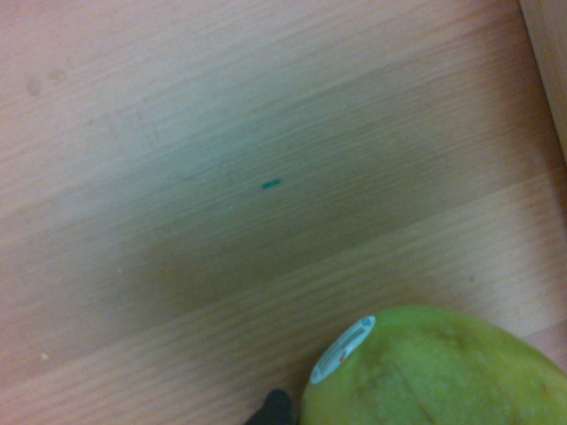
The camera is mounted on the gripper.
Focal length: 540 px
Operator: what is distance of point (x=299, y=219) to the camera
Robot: 150 millimeters
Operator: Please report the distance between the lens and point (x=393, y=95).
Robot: 149 millimeters
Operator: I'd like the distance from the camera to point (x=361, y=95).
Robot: 148 millimeters
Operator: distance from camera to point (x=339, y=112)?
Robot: 148 millimeters
